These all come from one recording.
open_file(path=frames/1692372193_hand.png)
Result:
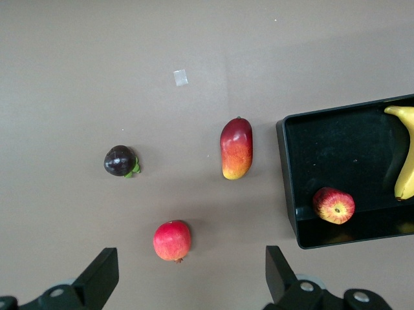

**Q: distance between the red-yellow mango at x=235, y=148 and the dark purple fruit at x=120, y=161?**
Around 22.2 cm.

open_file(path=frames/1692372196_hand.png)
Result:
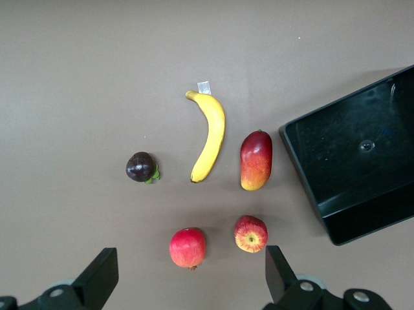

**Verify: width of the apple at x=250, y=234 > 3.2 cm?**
Yes.

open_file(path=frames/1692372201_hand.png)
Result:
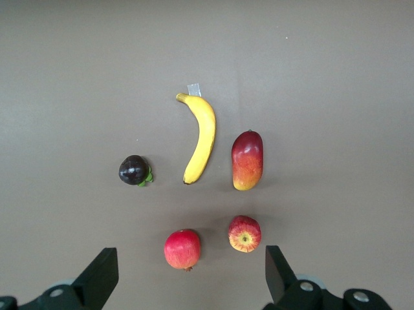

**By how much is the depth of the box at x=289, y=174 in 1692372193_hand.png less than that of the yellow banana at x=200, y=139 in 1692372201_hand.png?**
6.8 cm.

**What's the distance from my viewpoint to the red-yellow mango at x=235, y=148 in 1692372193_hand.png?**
Around 46.7 cm.

